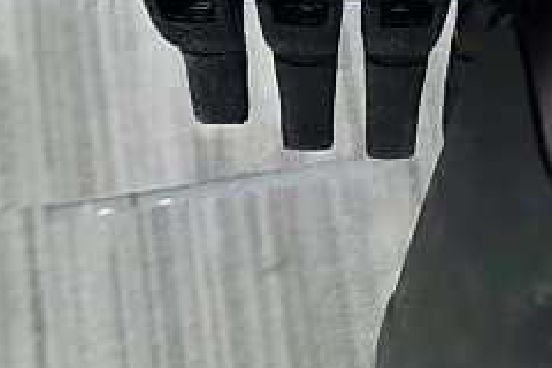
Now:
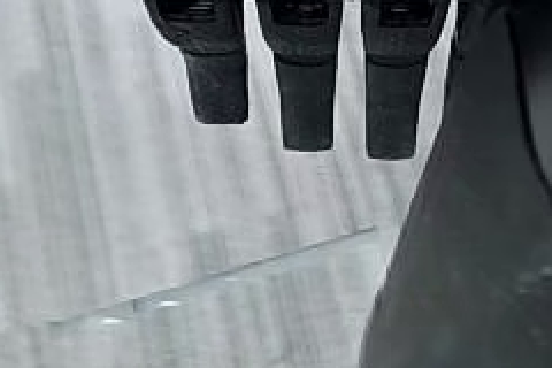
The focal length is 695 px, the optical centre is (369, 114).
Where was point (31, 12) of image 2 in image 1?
out of view
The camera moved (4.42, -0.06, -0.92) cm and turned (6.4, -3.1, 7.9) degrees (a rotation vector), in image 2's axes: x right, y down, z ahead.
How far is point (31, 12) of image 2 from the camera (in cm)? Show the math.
Same point in image 1: out of view, so can't triangulate
Estimated depth ≈ 62.6 cm
